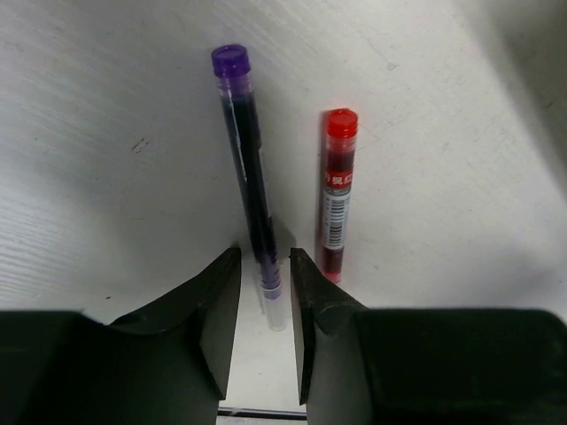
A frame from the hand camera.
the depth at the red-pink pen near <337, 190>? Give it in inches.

Roughly 4.9 in from the viewpoint.

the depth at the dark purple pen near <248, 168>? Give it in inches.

Roughly 4.5 in from the viewpoint.

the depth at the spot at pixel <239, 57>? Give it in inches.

Roughly 3.5 in from the viewpoint.

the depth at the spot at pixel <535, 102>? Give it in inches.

Roughly 4.7 in from the viewpoint.

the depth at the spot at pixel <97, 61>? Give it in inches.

Roughly 3.4 in from the viewpoint.

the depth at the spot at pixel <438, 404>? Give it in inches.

Roughly 1.1 in from the viewpoint.

